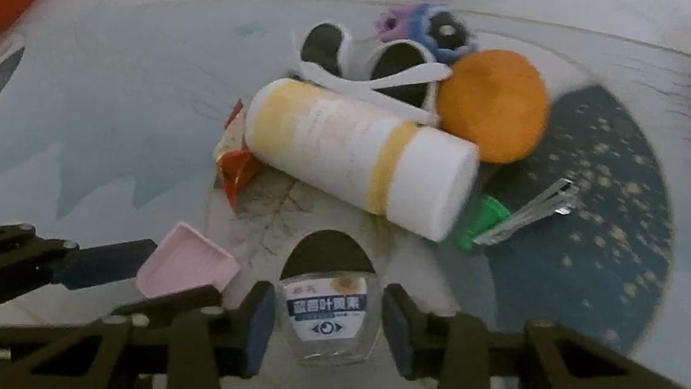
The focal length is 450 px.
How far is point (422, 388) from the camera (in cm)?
16.5
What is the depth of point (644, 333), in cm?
15.1
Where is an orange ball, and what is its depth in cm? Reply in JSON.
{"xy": [492, 103], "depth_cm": 17.7}
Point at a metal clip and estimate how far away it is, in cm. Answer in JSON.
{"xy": [560, 199], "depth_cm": 18.5}
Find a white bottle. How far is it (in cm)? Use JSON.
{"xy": [412, 174], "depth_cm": 17.2}
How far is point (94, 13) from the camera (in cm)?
42.3
